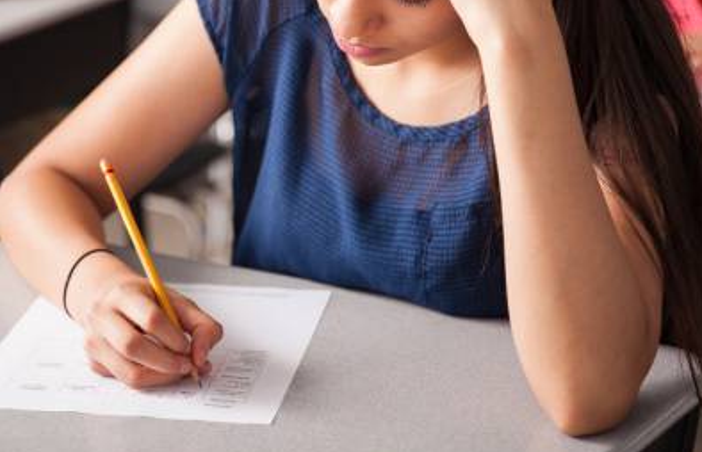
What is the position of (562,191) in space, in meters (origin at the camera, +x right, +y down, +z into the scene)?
(0.15, -0.03, 1.21)

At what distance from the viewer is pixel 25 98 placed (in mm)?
2308

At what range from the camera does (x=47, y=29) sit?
2.33m

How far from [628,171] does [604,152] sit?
0.03 m

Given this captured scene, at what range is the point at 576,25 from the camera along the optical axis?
1300mm

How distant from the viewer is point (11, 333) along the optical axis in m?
1.30

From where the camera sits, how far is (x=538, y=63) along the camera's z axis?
3.98 feet

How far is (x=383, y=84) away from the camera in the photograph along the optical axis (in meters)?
1.47

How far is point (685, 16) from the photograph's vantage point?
1.64 metres

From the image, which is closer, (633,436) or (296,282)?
(633,436)

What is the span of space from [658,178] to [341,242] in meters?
0.31

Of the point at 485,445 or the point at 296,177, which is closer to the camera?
the point at 485,445

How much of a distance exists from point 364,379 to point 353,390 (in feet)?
0.07

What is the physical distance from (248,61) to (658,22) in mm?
400

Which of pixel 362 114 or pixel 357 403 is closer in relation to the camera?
pixel 357 403

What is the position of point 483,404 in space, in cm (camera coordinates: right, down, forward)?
(10, 13, 120)

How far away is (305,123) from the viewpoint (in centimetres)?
151

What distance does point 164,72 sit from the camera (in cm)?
152

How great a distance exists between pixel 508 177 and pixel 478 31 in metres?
0.11

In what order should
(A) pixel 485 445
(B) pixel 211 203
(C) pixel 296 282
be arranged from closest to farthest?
(A) pixel 485 445
(C) pixel 296 282
(B) pixel 211 203

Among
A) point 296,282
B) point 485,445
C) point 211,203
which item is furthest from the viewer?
point 211,203

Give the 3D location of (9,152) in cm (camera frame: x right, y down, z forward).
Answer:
(-52, -11, 245)

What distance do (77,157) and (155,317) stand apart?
35 centimetres
